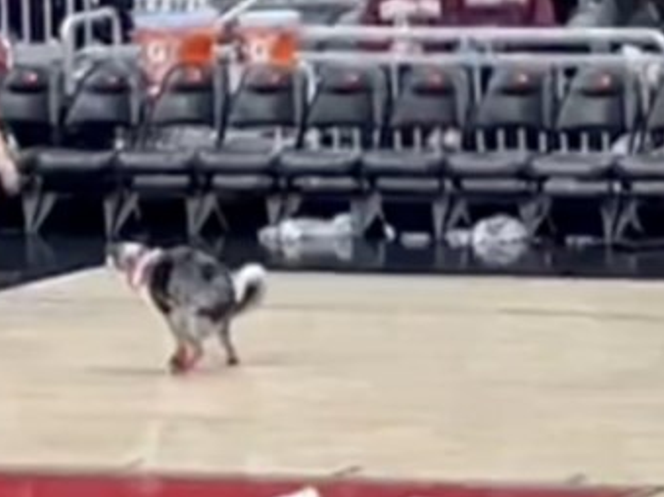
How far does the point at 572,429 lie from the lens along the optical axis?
14.8 meters

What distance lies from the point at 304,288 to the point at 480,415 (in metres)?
3.91

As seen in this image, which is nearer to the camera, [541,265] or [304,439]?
[304,439]

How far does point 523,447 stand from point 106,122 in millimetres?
7410

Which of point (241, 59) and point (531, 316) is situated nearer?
point (531, 316)

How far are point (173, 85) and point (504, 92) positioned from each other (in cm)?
177

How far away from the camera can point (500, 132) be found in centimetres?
2099

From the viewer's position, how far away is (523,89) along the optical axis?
2080 centimetres

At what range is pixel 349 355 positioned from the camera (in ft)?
55.5

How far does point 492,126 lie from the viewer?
2083cm

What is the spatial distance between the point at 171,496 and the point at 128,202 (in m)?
7.90

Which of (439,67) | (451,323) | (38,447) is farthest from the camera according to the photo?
(439,67)

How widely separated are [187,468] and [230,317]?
2.26 meters

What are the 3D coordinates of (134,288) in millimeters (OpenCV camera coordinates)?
(-826, 168, 17776)

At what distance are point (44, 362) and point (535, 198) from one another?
173 inches

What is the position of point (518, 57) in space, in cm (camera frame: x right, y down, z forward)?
(92, -94, 2105)

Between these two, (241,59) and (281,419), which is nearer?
(281,419)

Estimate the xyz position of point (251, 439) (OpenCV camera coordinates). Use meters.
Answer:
(-0.28, 0.66, 14.70)

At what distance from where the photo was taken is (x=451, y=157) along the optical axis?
67.5 feet

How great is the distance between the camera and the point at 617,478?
45.1 ft

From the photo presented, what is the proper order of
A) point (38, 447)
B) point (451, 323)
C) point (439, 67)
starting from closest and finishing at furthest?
point (38, 447) < point (451, 323) < point (439, 67)

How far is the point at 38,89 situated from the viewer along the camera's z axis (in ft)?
71.3

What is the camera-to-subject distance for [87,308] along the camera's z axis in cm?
1857
